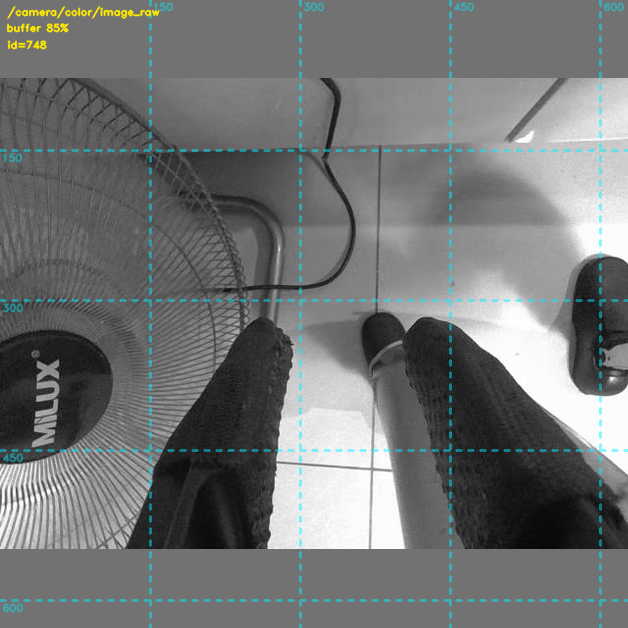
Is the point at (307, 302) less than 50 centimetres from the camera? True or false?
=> false
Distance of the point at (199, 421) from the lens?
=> 6.4 centimetres
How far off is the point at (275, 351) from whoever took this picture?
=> 8.4 centimetres
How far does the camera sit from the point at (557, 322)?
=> 58.5 centimetres
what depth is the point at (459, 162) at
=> 59.5 centimetres
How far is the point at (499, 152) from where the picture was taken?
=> 58.9 centimetres
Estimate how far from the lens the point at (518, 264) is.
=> 59.4 centimetres
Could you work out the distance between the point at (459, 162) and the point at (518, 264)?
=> 17.8 centimetres
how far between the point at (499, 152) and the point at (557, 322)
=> 26.9 centimetres
